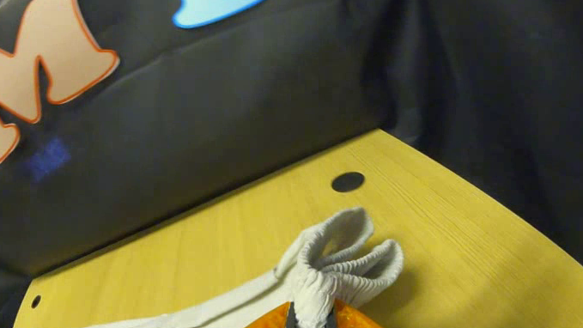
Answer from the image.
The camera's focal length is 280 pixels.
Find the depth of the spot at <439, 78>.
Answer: It's roughly 49.4 cm from the lens.
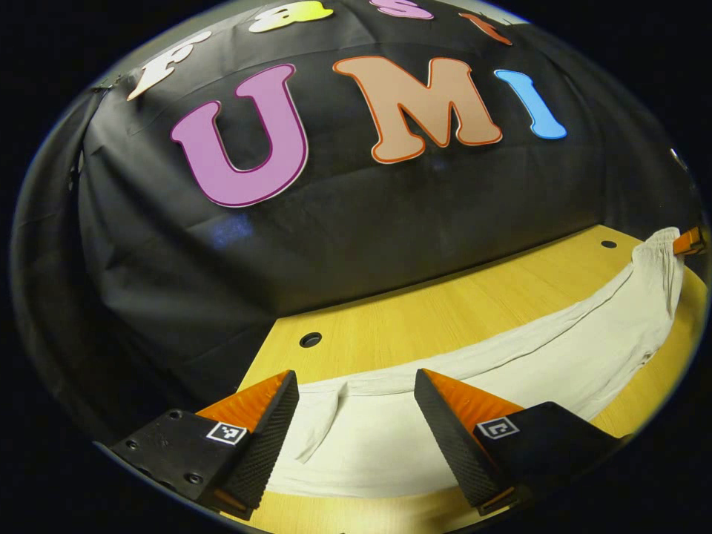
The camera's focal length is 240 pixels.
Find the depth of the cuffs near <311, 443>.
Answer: It's roughly 23.1 cm from the lens.
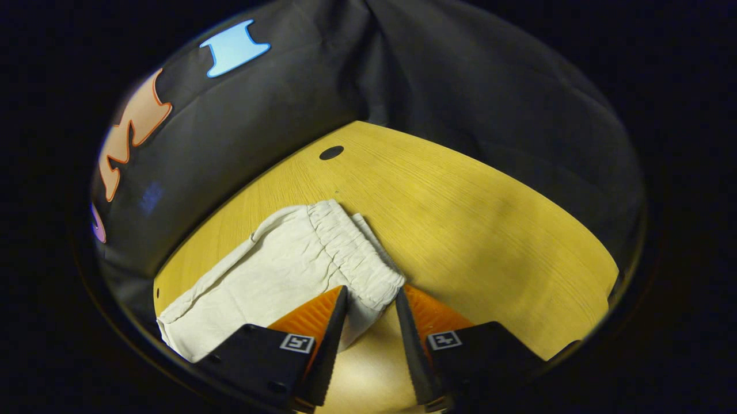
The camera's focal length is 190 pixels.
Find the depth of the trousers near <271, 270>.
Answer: It's roughly 18.1 cm from the lens.
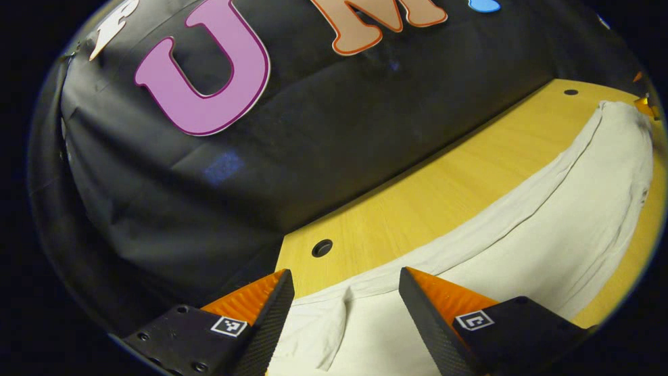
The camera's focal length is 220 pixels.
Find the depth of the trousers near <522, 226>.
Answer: It's roughly 21.1 cm from the lens.
